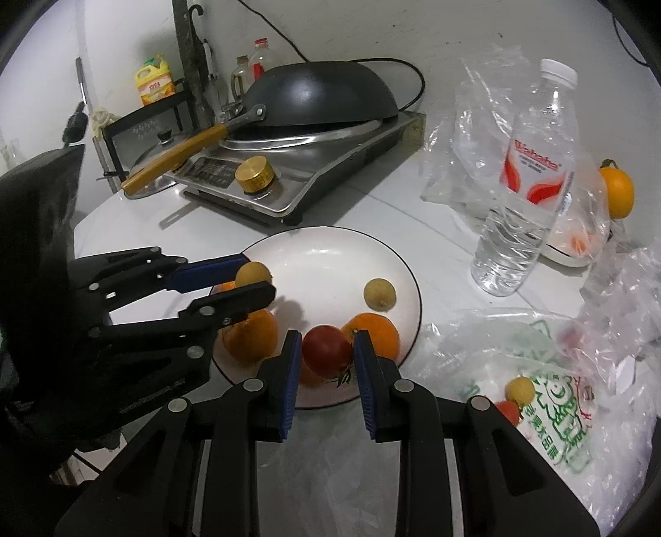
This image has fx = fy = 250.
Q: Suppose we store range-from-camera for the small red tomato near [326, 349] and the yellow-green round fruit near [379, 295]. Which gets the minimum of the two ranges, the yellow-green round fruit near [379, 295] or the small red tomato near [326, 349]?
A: The small red tomato
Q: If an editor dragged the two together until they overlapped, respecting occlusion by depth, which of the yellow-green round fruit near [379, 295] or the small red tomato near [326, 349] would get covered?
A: The yellow-green round fruit
